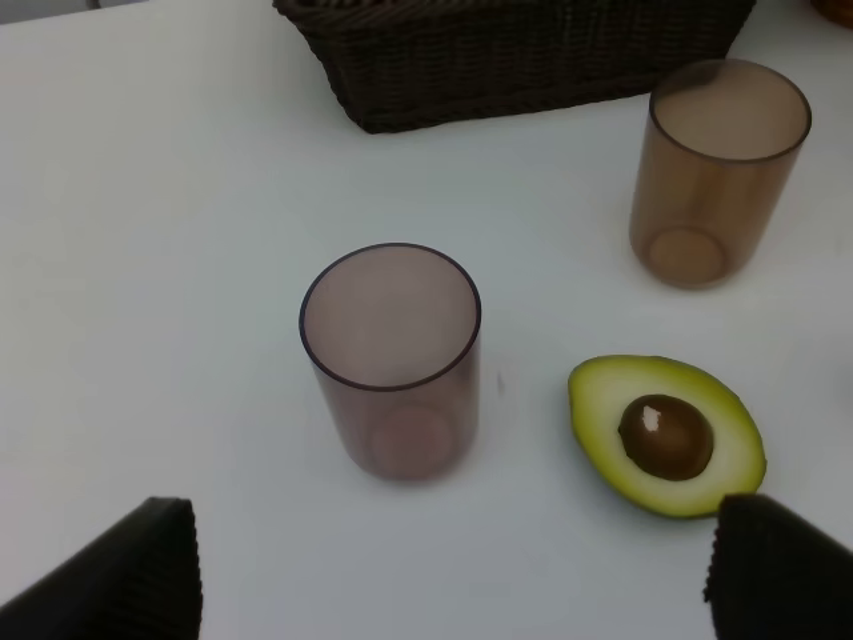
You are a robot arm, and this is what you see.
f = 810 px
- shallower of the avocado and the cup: The avocado
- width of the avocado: 8 centimetres
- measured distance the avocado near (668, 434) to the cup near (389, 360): 13 centimetres
